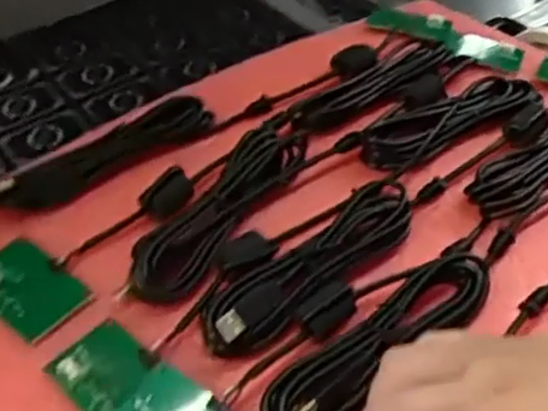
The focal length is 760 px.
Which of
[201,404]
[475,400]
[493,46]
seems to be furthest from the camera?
[493,46]

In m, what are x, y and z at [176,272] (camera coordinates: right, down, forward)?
(-0.054, 0.037, 0.422)

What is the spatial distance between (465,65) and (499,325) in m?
0.232

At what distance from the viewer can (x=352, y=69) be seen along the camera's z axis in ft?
1.871

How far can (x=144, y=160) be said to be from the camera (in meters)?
0.492

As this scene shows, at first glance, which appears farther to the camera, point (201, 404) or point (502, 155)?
point (502, 155)

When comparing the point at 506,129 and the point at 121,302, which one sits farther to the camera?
the point at 506,129

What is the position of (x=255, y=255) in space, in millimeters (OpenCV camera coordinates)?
(-10, 28, 424)

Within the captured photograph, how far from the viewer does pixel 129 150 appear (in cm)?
48.9

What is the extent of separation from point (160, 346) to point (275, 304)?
63 mm

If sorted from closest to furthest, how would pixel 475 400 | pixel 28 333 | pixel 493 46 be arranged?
pixel 475 400, pixel 28 333, pixel 493 46

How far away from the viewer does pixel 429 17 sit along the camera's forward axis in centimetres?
64.0

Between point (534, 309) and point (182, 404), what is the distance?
0.186m

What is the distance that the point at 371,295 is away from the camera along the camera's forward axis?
0.415m

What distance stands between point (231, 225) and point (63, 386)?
12.9 centimetres

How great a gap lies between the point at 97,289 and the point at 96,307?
0.067 ft

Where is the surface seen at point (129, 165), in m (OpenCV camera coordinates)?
(-0.093, -0.026, 0.488)

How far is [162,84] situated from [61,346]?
1.559ft

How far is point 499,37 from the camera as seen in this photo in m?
0.612

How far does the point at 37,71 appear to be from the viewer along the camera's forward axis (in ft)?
2.734

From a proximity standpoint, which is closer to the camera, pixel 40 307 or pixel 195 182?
pixel 40 307

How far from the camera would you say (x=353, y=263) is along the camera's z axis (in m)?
0.430

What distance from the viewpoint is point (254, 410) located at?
14.32 inches
